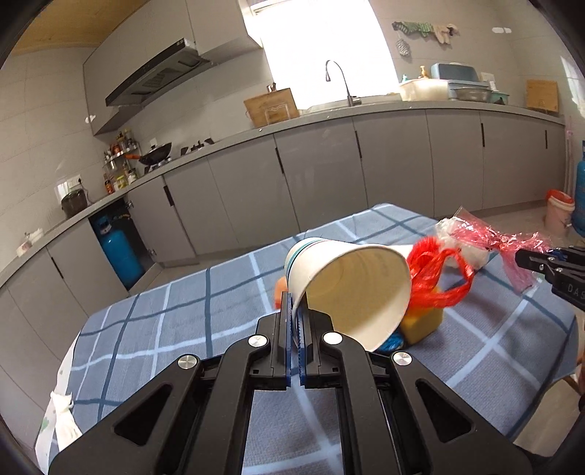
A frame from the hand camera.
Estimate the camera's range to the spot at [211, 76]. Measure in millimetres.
about 1437 mm
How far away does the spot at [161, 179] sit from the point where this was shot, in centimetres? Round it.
about 133 cm
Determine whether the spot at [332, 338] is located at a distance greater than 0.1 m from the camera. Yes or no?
no
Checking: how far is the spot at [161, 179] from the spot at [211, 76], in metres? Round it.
about 0.97 m
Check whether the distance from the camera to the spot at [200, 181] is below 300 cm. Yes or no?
yes
